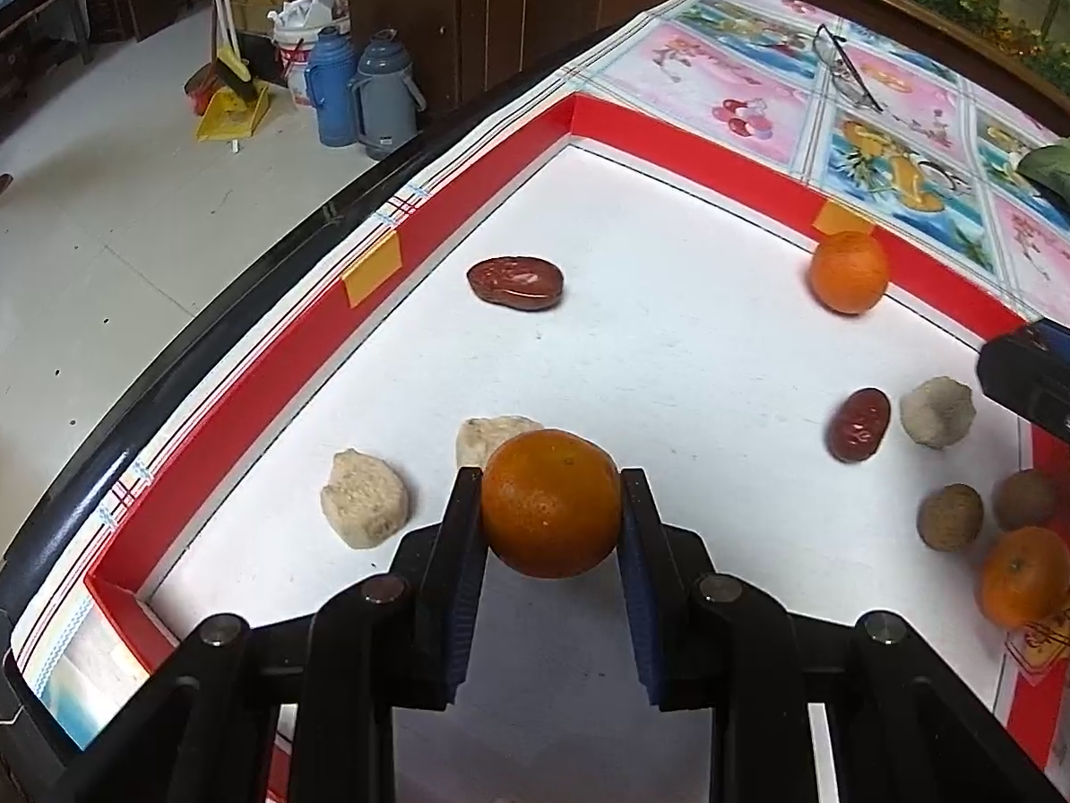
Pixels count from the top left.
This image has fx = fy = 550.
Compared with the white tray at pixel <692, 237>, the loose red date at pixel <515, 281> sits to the left in the photo.
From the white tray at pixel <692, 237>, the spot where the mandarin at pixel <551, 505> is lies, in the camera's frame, 0.05 m left, 0.07 m down and 0.11 m back.
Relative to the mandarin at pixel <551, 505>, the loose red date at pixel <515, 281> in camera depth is farther.
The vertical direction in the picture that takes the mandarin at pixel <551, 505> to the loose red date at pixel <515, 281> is up.
